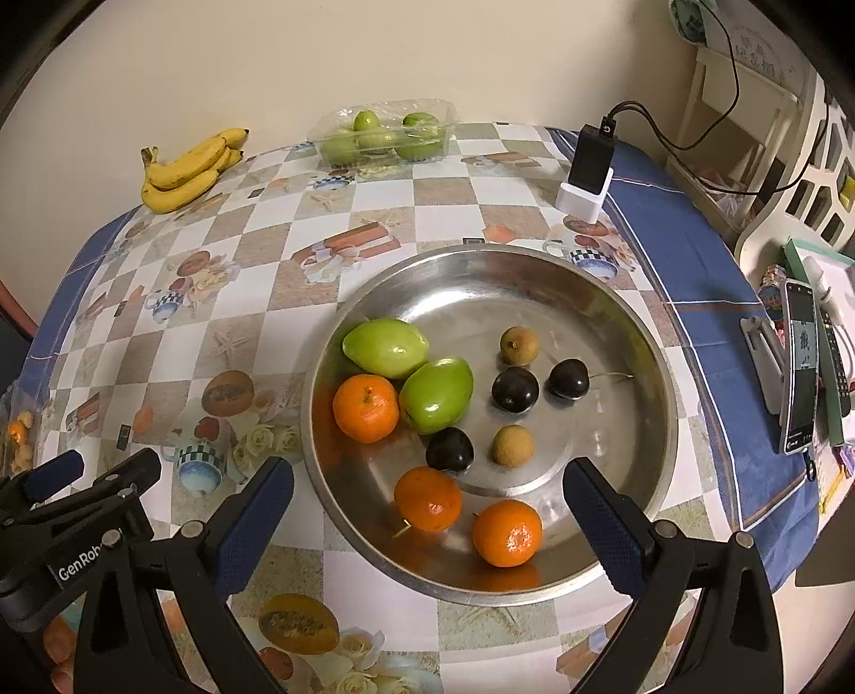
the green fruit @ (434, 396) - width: 4.6 cm
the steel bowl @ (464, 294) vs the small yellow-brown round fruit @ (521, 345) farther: the steel bowl
